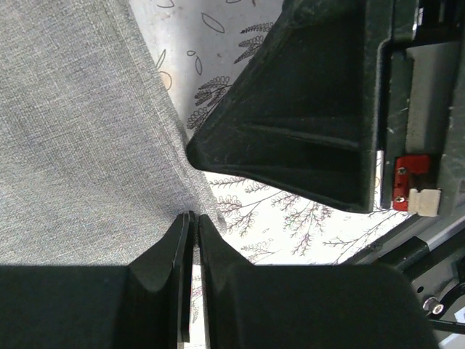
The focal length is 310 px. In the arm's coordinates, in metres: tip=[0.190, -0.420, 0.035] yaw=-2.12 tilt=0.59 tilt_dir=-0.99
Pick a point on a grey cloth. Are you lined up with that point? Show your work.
Grey cloth: pixel (44, 177)
Where the gripper would land: (185, 201)
Error right in the image ≈ -0.066 m
Error up in the image ≈ 0.019 m
Image right, in the arm's axes = (cos(yaw), sin(yaw)) = (cos(-2.12), sin(-2.12)) = (-0.522, -0.853)
Image up, in the arm's axes = (-sin(yaw), cos(yaw)) = (0.853, -0.522)
Move = error right × image right + error up × image up = -0.066 × (-0.522, -0.853) + 0.019 × (0.853, -0.522) = (0.051, 0.046) m
New position = tip + move = (0.190, -0.420) + (0.051, 0.046) = (0.241, -0.374) m
Length of the move = √(0.051² + 0.046²) = 0.069 m
Lined up (within 0.02 m)? 0.069 ≥ 0.02, so no
